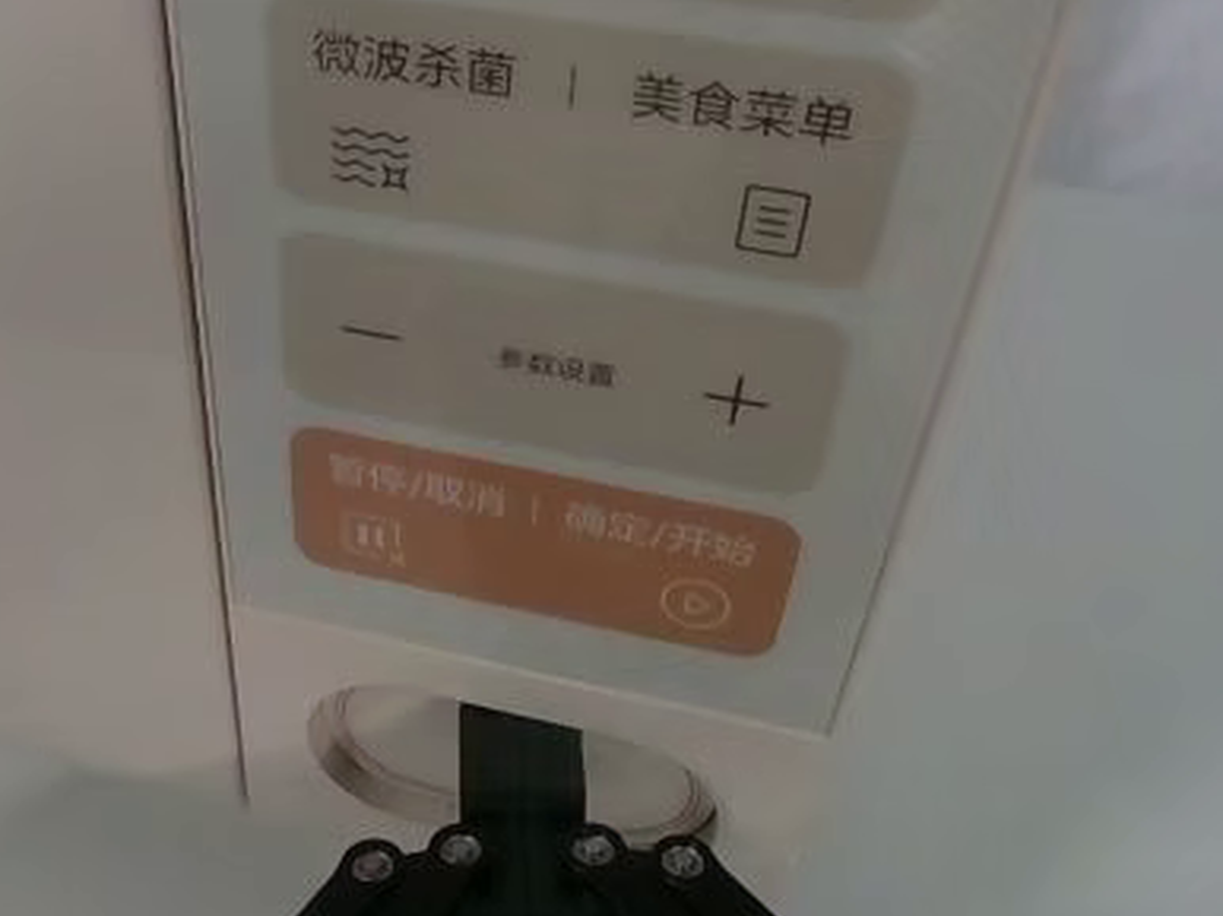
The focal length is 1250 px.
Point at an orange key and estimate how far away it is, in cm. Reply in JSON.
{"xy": [537, 543], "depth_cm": 14.5}
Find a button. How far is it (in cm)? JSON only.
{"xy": [369, 740], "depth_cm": 17.7}
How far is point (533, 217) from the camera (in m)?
0.121
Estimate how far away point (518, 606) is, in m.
0.152
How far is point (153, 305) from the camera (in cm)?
14.0
